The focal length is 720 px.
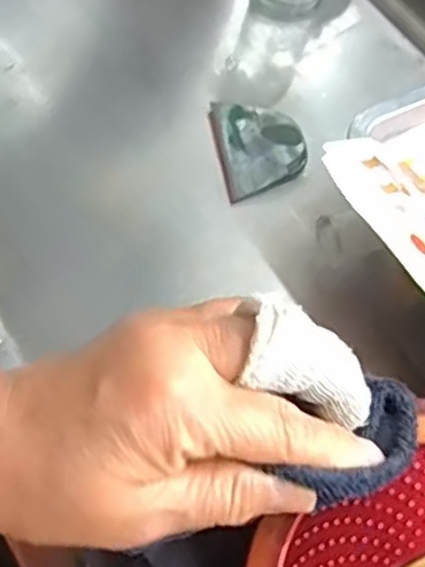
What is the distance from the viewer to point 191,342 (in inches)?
9.19

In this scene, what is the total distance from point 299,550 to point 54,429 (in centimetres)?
10.0

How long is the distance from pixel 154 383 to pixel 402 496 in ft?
0.340

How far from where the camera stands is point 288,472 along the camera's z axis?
0.237 metres

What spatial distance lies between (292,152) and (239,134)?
0.039 m

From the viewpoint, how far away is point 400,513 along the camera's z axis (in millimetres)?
259

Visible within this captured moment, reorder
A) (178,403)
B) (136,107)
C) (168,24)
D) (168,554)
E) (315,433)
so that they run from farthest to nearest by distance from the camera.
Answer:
(136,107) → (168,24) → (168,554) → (315,433) → (178,403)

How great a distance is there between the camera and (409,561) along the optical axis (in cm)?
25.3

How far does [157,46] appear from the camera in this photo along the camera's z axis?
2.226 ft

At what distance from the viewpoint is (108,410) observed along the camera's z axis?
0.221 m

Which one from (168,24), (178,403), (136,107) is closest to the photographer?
(178,403)

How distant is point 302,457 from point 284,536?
0.146 ft

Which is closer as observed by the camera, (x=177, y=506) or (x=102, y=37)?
(x=177, y=506)

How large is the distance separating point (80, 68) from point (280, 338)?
56.1 centimetres

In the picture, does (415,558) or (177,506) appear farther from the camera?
(415,558)

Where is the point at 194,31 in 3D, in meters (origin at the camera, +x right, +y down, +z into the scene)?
(-0.017, -0.237, 0.663)

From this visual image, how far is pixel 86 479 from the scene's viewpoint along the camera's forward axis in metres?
0.218

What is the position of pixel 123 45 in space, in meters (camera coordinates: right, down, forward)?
(-0.087, -0.233, 0.689)

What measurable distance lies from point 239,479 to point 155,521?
0.098 ft

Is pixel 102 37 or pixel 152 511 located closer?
pixel 152 511

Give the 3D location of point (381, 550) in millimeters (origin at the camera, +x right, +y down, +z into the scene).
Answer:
(59, 93, 256)

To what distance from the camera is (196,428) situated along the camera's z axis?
0.221m

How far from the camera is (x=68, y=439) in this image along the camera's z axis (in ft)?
0.729
